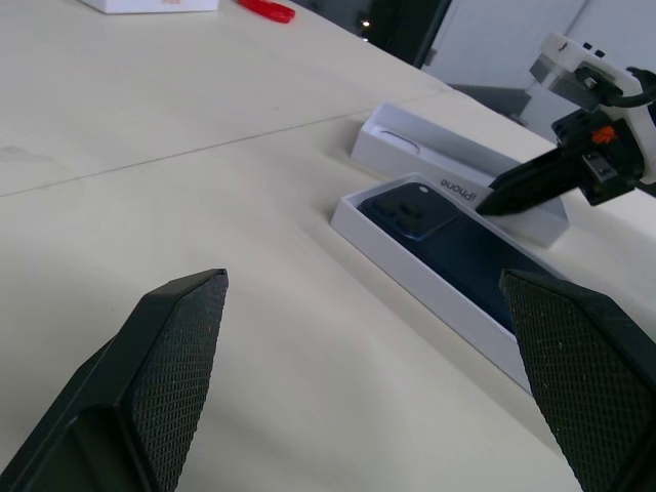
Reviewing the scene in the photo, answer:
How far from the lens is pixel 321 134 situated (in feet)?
1.181

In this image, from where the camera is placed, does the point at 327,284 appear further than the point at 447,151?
No

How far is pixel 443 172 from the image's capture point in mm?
312

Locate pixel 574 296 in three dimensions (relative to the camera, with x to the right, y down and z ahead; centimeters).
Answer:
(4.6, 0.9, 7.5)

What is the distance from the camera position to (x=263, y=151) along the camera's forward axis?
0.304 meters

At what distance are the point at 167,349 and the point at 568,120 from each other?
0.297 meters

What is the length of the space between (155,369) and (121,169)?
20.9 cm

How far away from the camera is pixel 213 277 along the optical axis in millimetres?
94

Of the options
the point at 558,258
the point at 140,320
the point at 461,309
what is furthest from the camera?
the point at 558,258

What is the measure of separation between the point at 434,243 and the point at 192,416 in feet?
0.590

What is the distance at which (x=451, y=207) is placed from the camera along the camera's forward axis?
0.270 metres

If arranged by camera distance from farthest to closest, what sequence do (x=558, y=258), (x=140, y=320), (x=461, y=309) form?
(x=558, y=258)
(x=461, y=309)
(x=140, y=320)

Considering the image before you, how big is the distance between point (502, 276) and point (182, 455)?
0.085 m

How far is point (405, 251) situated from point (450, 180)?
124 mm

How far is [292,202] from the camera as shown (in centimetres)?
26.4

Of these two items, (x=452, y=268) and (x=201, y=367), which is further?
(x=452, y=268)

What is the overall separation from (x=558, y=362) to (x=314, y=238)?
176 mm

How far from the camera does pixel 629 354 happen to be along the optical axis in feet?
0.199

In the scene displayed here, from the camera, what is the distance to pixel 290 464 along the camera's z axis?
0.136 m

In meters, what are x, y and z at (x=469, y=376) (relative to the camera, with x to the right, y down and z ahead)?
(0.069, 0.063, 0.195)

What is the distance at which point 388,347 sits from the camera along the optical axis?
196mm

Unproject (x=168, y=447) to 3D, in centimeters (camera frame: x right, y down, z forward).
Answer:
(-2.7, 3.4, 6.7)

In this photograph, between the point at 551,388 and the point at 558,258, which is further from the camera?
the point at 558,258
